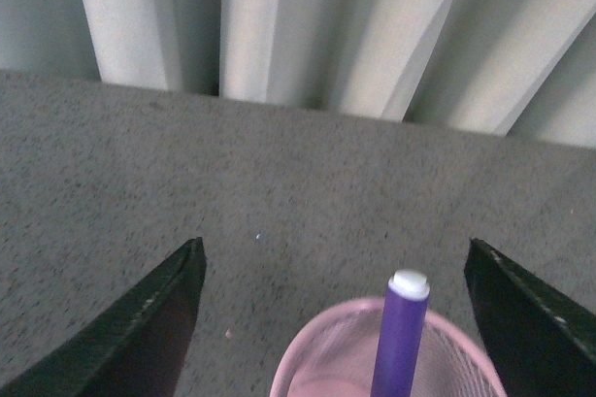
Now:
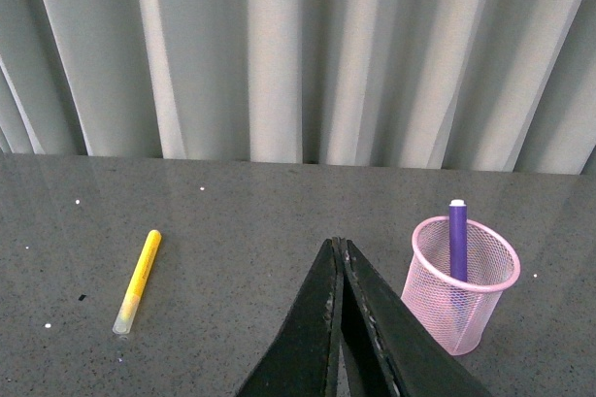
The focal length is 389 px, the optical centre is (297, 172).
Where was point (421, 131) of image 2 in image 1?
[379, 59]
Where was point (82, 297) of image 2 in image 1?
out of view
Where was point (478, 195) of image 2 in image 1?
[450, 176]
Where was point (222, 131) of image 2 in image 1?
[37, 21]
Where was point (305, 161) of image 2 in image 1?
[192, 89]
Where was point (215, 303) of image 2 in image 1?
out of view
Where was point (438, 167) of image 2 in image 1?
[398, 118]
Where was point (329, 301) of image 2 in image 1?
on the gripper
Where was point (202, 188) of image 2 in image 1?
out of view
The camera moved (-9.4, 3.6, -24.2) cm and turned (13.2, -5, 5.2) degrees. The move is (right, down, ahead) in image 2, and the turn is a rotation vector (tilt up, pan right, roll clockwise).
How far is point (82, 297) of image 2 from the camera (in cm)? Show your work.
Same point in image 1: out of view, so can't triangulate
Estimated depth ≈ 39.2 cm
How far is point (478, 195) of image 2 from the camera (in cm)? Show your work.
Same point in image 1: (450, 176)
Lens distortion: small
Corrected for the turn = (450, 176) rotated by (-13.2, 5, -5.2) degrees = (499, 253)
Parallax in y = 253 - 195 = 58 px
Pixels from centre = 253 - 172 = 81 px
Depth = (focal length · move down - pixels from centre · move ahead) / parallax = (389 · 3.6 - 81 · (-24.2)) / 58 = (1400.4 - (-1960.2)) / 58 = 3360.6 / 58 = 57.9 cm
